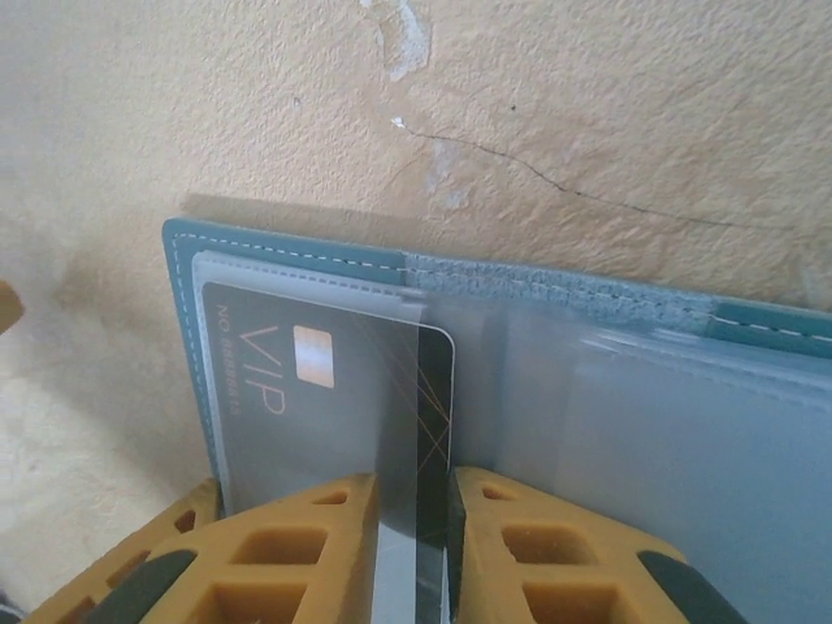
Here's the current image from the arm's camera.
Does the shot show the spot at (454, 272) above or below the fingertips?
above
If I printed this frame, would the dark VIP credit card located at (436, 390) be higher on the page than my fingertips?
yes
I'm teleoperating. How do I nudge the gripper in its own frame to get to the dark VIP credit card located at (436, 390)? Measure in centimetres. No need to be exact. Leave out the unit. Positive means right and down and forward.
0, -2, 0
